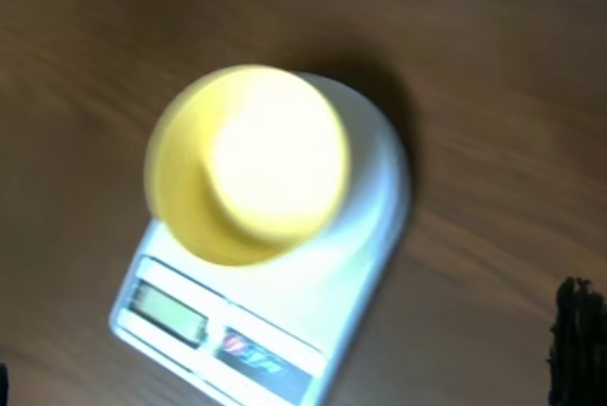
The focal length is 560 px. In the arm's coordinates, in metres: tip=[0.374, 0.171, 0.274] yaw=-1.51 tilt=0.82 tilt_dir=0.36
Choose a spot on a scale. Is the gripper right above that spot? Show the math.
Scale: pixel (247, 327)
Going straight down, the gripper lands at: (396, 361)
Offset right in the picture ≈ -0.091 m
Offset up in the picture ≈ 0.020 m
Picture right, in the arm's axes = (cos(yaw), sin(yaw)) = (cos(-1.51), sin(-1.51)) = (0.061, -0.998)
Picture up, in the arm's axes = (-sin(yaw), cos(yaw)) = (0.998, 0.061)
Move = offset right * picture right + offset up * picture up = -0.091 * (0.061, -0.998) + 0.020 * (0.998, 0.061) = (0.014, 0.092) m
Goal = tip + move = (0.374, 0.171) + (0.014, 0.092) = (0.388, 0.263) m
Length of the move = sqrt(0.014^2 + 0.092^2) = 0.093 m
Lined up (within 0.02 m)? 0.093 >= 0.02, so no
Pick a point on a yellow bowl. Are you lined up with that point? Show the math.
Yellow bowl: pixel (247, 156)
Going straight down, the gripper lands at: (396, 361)
Offset right in the picture ≈ -0.083 m
Offset up in the picture ≈ 0.125 m
Picture right, in the arm's axes = (cos(yaw), sin(yaw)) = (cos(-1.51), sin(-1.51)) = (0.061, -0.998)
Picture up, in the arm's axes = (-sin(yaw), cos(yaw)) = (0.998, 0.061)
Move = offset right * picture right + offset up * picture up = -0.083 * (0.061, -0.998) + 0.125 * (0.998, 0.061) = (0.120, 0.090) m
Goal = tip + move = (0.374, 0.171) + (0.120, 0.090) = (0.494, 0.261) m
Length of the move = sqrt(0.120^2 + 0.090^2) = 0.150 m
Lined up (within 0.02 m)? 0.150 >= 0.02, so no
